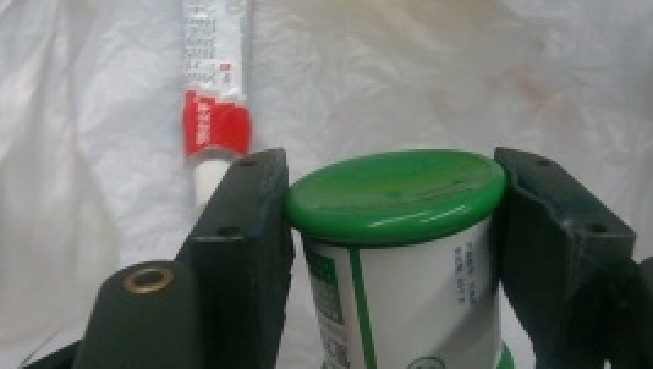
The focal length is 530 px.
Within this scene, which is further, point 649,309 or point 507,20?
point 507,20

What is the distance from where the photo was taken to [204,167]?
18.6cm

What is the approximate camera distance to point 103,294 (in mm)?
75

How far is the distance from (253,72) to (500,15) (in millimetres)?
124

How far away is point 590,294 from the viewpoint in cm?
7.6

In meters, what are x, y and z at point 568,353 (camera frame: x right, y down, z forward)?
(0.038, 0.026, 0.079)

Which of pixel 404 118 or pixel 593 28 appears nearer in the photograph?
pixel 404 118

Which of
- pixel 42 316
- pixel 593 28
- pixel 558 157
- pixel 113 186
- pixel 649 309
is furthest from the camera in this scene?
pixel 593 28

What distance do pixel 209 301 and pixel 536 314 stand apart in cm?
5.4

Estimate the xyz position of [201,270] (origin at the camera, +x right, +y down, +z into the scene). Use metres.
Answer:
(-0.019, 0.013, 0.080)

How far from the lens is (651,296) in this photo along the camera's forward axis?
0.224ft

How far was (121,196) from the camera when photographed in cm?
19.2

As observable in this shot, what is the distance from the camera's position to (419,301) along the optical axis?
3.52 inches

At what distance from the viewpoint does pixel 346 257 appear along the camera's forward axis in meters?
0.09

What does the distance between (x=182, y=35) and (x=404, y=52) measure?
3.74 inches

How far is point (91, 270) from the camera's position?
0.18 metres

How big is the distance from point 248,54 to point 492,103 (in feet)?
0.34

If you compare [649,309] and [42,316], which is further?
[42,316]

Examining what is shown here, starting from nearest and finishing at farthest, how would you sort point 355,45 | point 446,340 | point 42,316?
point 446,340, point 42,316, point 355,45

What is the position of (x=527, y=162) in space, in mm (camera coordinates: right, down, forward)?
(40, -4, 104)

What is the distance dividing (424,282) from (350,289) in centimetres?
1.3

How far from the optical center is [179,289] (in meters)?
0.07

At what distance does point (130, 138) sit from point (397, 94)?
0.349ft
